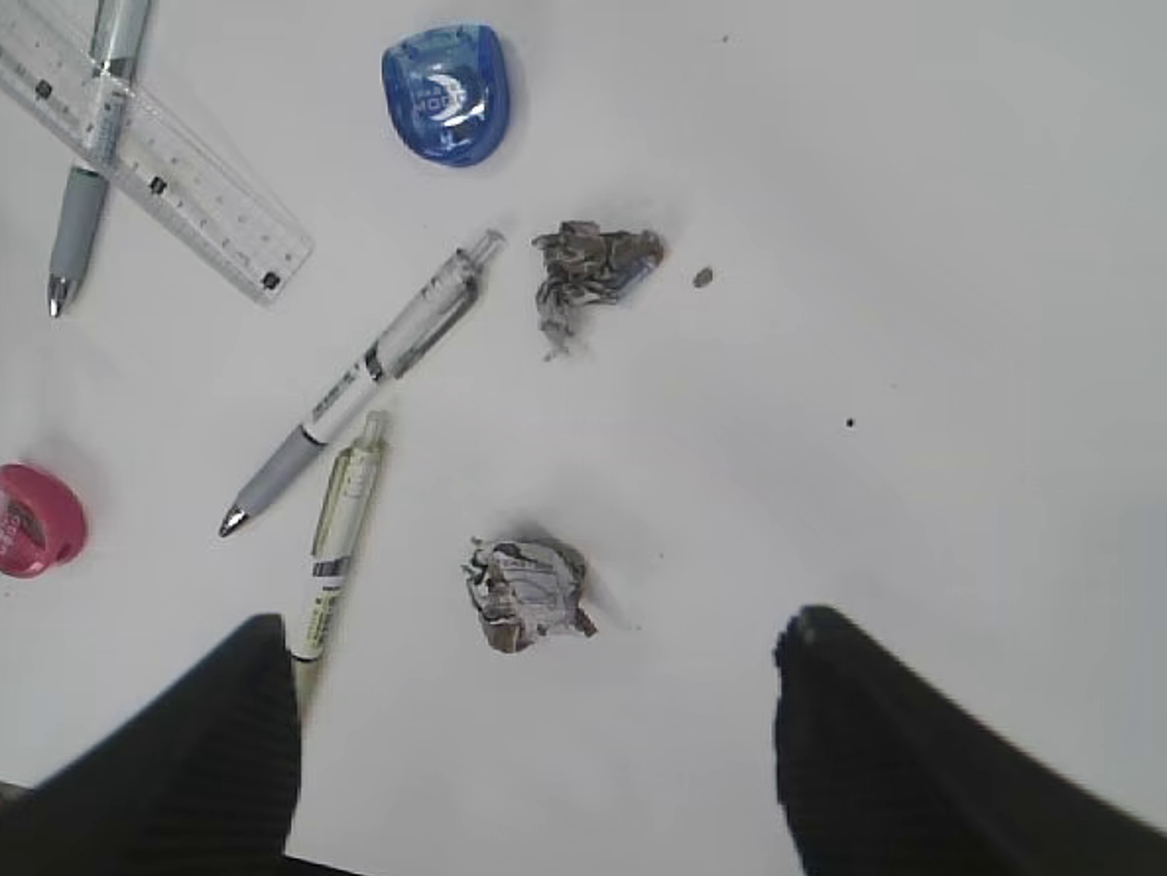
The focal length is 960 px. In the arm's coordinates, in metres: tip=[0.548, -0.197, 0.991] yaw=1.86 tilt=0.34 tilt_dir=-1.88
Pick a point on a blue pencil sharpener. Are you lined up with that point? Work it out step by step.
Blue pencil sharpener: at (447, 93)
Spot straight below the gripper: (693, 372)
Error right in the picture ~ -0.076 m
Error up in the picture ~ 0.085 m
Picture right, in the arm's axes = (cos(yaw), sin(yaw)) = (cos(1.86), sin(1.86)) = (-0.285, 0.958)
Picture up, in the arm's axes = (-sin(yaw), cos(yaw)) = (-0.958, -0.285)
Move = error right * picture right + error up * picture up = -0.076 * (-0.285, 0.958) + 0.085 * (-0.958, -0.285) = (-0.060, -0.097) m
Goal = tip + move = (0.548, -0.197) + (-0.060, -0.097) = (0.488, -0.294) m
Distance to move = sqrt((-0.060)**2 + (-0.097)**2) = 0.114 m
Lined up (within 0.02 m)? 0.114 >= 0.02, so no
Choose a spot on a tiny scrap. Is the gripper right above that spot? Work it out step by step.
Tiny scrap: at (526, 581)
Spot straight below the gripper: (693, 372)
Error right in the picture ~ -0.047 m
Error up in the picture ~ -0.064 m
Picture right, in the arm's axes = (cos(yaw), sin(yaw)) = (cos(1.86), sin(1.86)) = (-0.285, 0.958)
Picture up, in the arm's axes = (-sin(yaw), cos(yaw)) = (-0.958, -0.285)
Move = error right * picture right + error up * picture up = -0.047 * (-0.285, 0.958) + (-0.064) * (-0.958, -0.285) = (0.075, -0.027) m
Goal = tip + move = (0.548, -0.197) + (0.075, -0.027) = (0.623, -0.224) m
Distance to move = sqrt(0.075**2 + (-0.027)**2) = 0.080 m
Lined up (within 0.02 m)? 0.080 >= 0.02, so no
